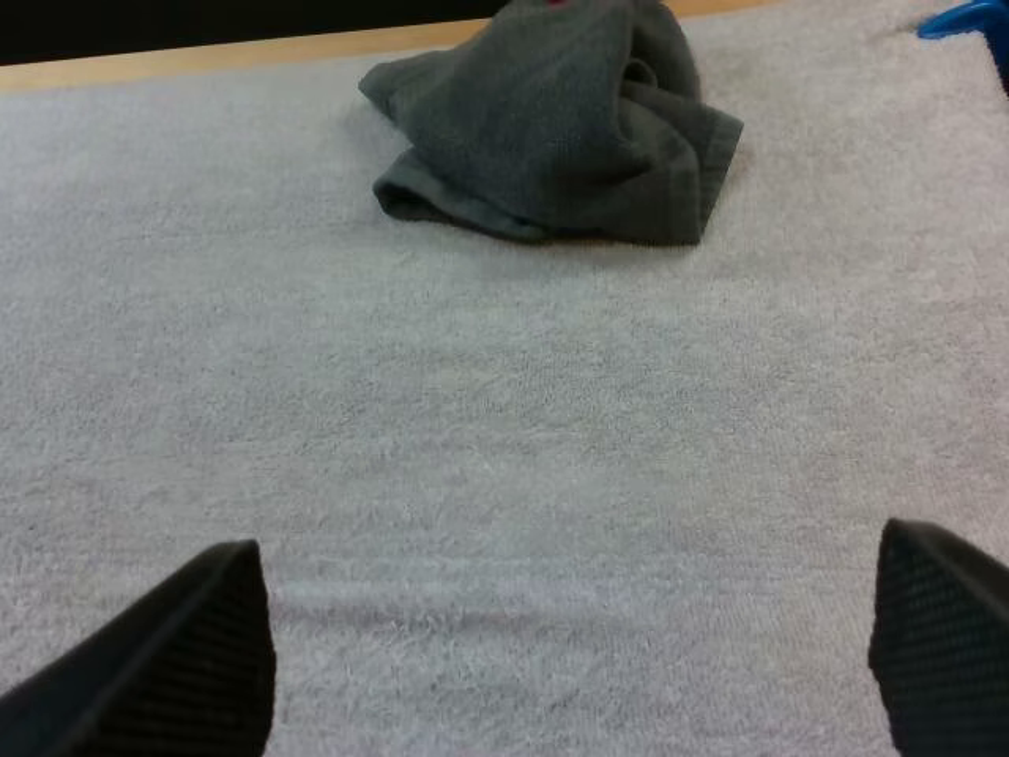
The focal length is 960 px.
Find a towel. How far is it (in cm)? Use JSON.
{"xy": [562, 125], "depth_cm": 48.0}
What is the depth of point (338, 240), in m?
0.550
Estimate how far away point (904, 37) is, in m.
0.590
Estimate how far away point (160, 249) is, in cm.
57.4
